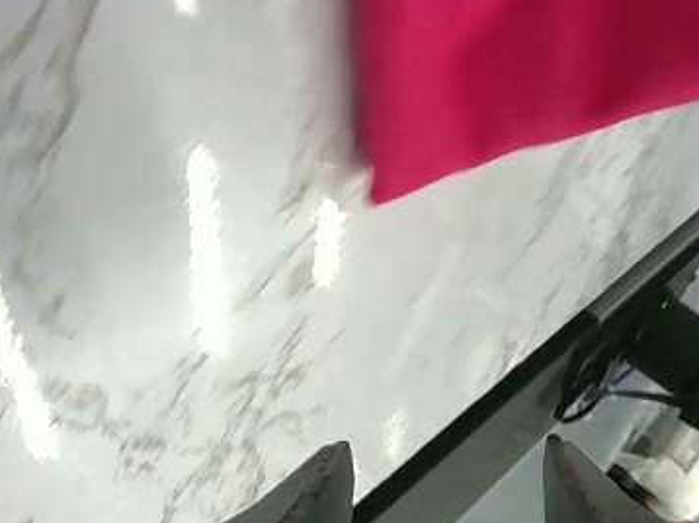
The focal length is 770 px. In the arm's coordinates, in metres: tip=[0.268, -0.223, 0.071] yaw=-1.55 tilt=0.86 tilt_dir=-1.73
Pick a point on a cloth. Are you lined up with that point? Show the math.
Cloth: at (528, 14)
Going straight down, the gripper lands at: (209, 267)
Offset right in the image: about 0.092 m
Offset up in the image: about 0.025 m
Image right, in the arm's axes = (cos(yaw), sin(yaw)) = (cos(-1.55), sin(-1.55)) = (0.021, -1.000)
Image up, in the arm's axes = (-sin(yaw), cos(yaw)) = (1.000, 0.021)
Move = offset right * image right + offset up * image up = 0.092 * (0.021, -1.000) + 0.025 * (1.000, 0.021) = (0.027, -0.091) m
New position = tip + move = (0.268, -0.223) + (0.027, -0.091) = (0.295, -0.314) m
Distance to move = sqrt(0.027^2 + (-0.091)^2) = 0.095 m
Lined up (within 0.02 m)? 0.095 >= 0.02, so no
